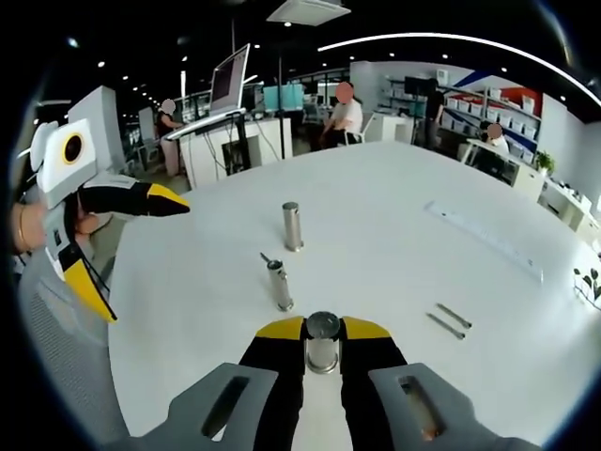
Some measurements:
which nearer the screen at (230, 79) vs the spot at (180, 117): screen at (230, 79)
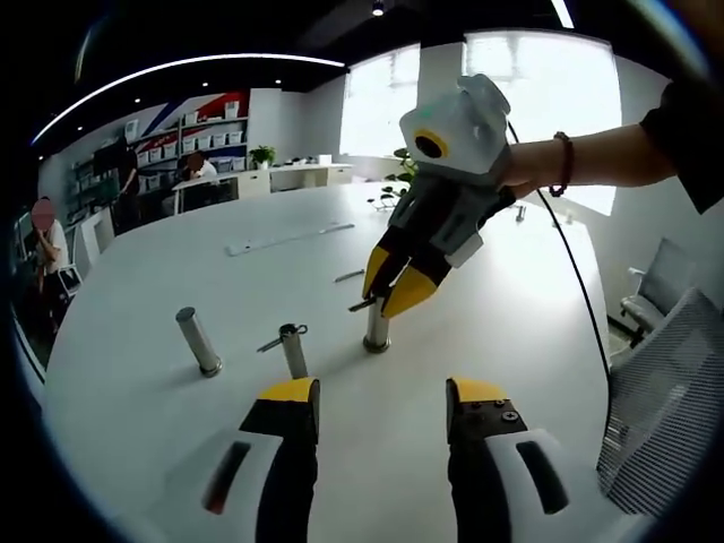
which nearer the white power strip at (289, 238) vs the spot at (405, 413): spot at (405, 413)
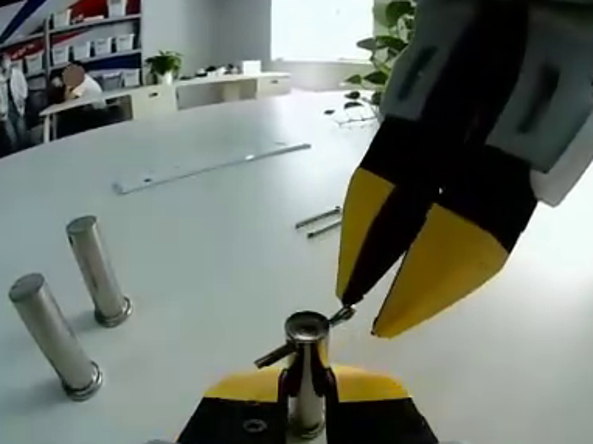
which nearer the spot at (401, 329) vs the spot at (173, 306): spot at (401, 329)
